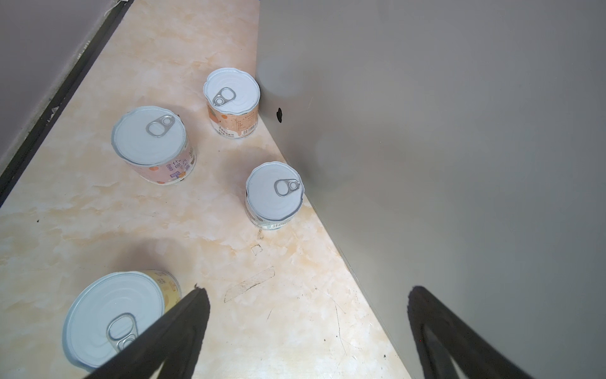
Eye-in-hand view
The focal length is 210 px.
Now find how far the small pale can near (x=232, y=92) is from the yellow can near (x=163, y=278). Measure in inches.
about 9.0 inches
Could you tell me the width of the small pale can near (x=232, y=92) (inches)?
about 2.7 inches
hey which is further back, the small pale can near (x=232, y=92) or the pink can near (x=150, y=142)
the small pale can
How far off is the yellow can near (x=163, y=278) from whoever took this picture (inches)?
about 8.9 inches
